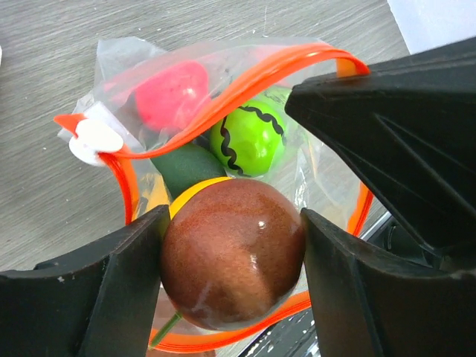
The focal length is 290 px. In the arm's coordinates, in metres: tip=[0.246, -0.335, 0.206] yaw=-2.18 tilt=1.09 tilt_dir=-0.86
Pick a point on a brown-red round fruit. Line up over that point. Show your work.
Brown-red round fruit: at (232, 245)
Going straight down, the gripper lands at: (233, 212)
Offset right in the picture ≈ -0.019 m
Offset up in the picture ≈ -0.012 m
Picture right, in the arm's axes = (cos(yaw), sin(yaw)) = (cos(-2.18), sin(-2.18)) = (-0.572, -0.820)
Picture up, in the arm's axes = (-sin(yaw), cos(yaw)) = (0.820, -0.572)
Move = offset right × picture right + offset up × picture up = -0.019 × (-0.572, -0.820) + (-0.012) × (0.820, -0.572) = (0.001, 0.022) m
New position = tip + move = (0.246, -0.335) + (0.001, 0.022) = (0.247, -0.313) m
Length of the move = √(0.001² + 0.022²) = 0.022 m
Already lined up (within 0.02 m)? 0.022 ≥ 0.02, so no
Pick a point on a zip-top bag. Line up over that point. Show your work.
Zip-top bag: at (126, 56)
Going straight down, the gripper lands at: (233, 212)
Offset right in the picture ≈ -0.048 m
Offset up in the picture ≈ 0.174 m
Picture right, in the arm's axes = (cos(yaw), sin(yaw)) = (cos(-2.18), sin(-2.18)) = (-0.572, -0.820)
Picture up, in the arm's axes = (-sin(yaw), cos(yaw)) = (0.820, -0.572)
Move = offset right × picture right + offset up × picture up = -0.048 × (-0.572, -0.820) + 0.174 × (0.820, -0.572) = (0.170, -0.060) m
New position = tip + move = (0.246, -0.335) + (0.170, -0.060) = (0.416, -0.395) m
Length of the move = √(0.170² + (-0.060)²) = 0.180 m
Already lined up (within 0.02 m)? 0.180 ≥ 0.02, so no
